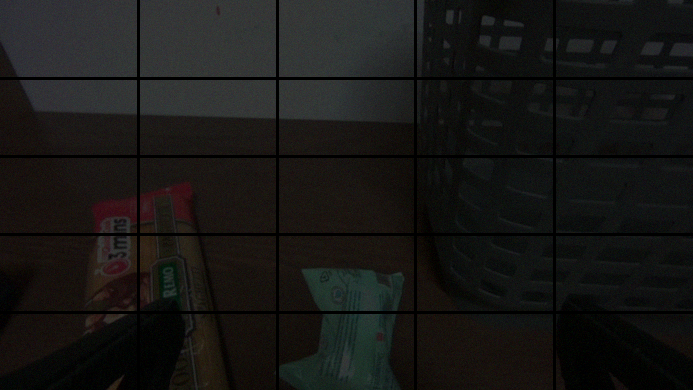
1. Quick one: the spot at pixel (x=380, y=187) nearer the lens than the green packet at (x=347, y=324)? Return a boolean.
false
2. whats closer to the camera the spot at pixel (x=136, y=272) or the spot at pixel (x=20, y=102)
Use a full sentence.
In the depth comparison of the spot at pixel (x=136, y=272) and the spot at pixel (x=20, y=102), the closer one is the spot at pixel (x=136, y=272).
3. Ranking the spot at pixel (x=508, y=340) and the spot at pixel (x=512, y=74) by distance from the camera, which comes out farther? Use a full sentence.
Between the spot at pixel (x=512, y=74) and the spot at pixel (x=508, y=340), the one that lies farther from the camera is the spot at pixel (x=508, y=340).
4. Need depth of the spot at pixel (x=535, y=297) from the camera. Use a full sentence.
The spot at pixel (x=535, y=297) has a depth from the camera of 24.0 centimeters.
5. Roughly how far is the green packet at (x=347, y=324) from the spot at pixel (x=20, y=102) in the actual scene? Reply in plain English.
Straight-line distance, the green packet at (x=347, y=324) to the spot at pixel (x=20, y=102): 70.2 centimeters.
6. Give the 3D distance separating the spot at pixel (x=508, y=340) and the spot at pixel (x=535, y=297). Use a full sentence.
A string stretched from the spot at pixel (x=508, y=340) to the spot at pixel (x=535, y=297) would measure 4.8 centimeters.
